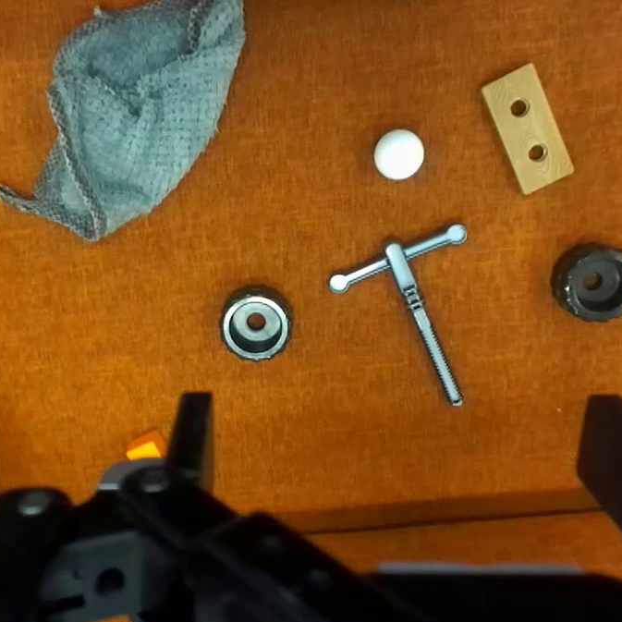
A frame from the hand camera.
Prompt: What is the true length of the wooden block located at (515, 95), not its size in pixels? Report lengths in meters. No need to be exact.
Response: 0.09 m

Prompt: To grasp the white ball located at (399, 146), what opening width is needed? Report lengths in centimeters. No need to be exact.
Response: 4 cm

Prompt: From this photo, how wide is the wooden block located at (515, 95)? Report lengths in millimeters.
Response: 41 mm

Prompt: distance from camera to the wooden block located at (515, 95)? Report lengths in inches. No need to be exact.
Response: 20 in

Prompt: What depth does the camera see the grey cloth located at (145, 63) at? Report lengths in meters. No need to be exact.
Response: 0.51 m

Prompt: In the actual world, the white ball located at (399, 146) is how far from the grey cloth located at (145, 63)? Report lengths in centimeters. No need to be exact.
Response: 20 cm

